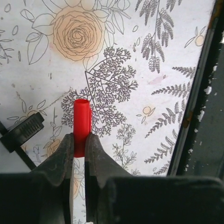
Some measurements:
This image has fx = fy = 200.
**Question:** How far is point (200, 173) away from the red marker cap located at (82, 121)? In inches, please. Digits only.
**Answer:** 6.5

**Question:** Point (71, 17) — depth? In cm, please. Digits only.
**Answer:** 15.1

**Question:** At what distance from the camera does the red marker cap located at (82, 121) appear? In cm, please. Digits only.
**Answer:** 13.4

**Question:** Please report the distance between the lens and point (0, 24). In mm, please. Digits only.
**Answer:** 140

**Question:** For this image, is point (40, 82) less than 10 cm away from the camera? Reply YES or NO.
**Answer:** NO

